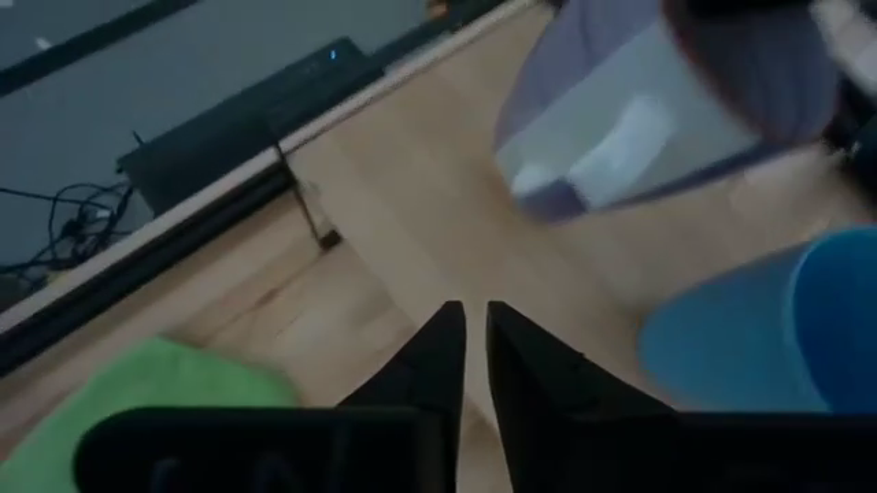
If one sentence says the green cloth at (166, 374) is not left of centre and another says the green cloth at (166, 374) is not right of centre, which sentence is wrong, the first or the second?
The first
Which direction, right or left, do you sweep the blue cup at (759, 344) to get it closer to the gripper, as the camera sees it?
Left
